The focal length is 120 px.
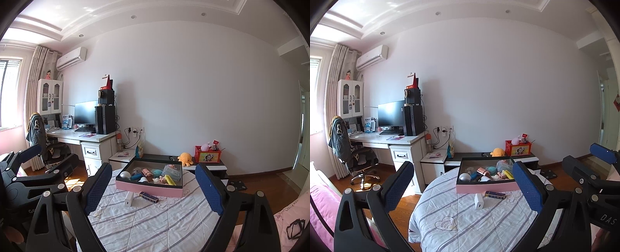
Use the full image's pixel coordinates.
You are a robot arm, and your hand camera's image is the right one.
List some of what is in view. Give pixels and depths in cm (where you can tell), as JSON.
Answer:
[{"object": "round table", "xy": [465, 223], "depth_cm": 27.6}, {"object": "white charger", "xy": [479, 200], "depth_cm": 33.6}, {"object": "pink tray", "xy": [485, 189], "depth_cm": 41.8}, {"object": "office chair", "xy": [358, 160]}, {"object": "dark blue box", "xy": [495, 194], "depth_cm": 38.7}, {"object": "monitor", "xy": [391, 113], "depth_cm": 152.8}]

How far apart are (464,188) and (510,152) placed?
1.18 m

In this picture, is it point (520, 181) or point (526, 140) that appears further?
point (526, 140)

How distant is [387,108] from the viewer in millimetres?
1526

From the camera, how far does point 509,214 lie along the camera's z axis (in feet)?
0.96

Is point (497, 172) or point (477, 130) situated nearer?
point (497, 172)

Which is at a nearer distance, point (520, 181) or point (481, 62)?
point (520, 181)

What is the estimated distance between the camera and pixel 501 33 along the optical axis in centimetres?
138.0

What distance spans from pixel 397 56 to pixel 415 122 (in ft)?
4.25

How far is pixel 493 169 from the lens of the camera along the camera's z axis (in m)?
0.55

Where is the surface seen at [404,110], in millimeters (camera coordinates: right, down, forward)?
(-684, -202, 1300)

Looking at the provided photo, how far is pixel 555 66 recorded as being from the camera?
1368 millimetres

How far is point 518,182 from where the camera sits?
0.09 metres

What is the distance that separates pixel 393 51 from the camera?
5.087ft

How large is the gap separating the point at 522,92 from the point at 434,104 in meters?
1.29

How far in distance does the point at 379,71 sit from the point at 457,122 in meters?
1.75

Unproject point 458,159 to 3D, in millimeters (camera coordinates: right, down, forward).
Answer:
(-45, 403, 1482)

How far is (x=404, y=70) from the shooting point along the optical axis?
1.59 m
